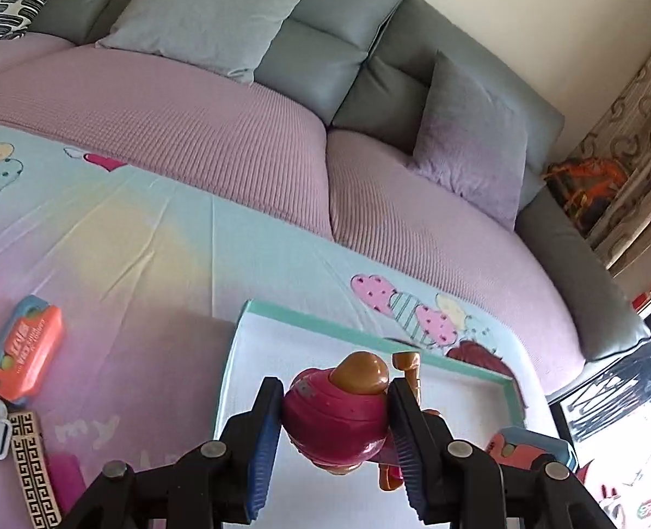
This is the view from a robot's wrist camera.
Prompt: What's the distance to the cartoon-printed sheet at pixel (160,254) from the camera position, in centimeters?
Response: Estimated at 24.9 cm.

Prompt: So how far away from us is the tray at pixel (247,358) in this picture, in centimeters?
Response: Estimated at 22.3 cm.

Prompt: What is the distance between the cartoon-printed sheet at pixel (160,254) and the tray at pixel (247,358), measured point to point, in centimeters?
Response: 11.2 cm or so.

Prompt: Find the depth of the surface at (153,277). Report lengths in centimeters.
Response: Looks like 23.1 cm.

Prompt: Hey, which is nearer the camera, the surface at (300,182) or the surface at (249,202)?
Response: The closer one is the surface at (249,202).

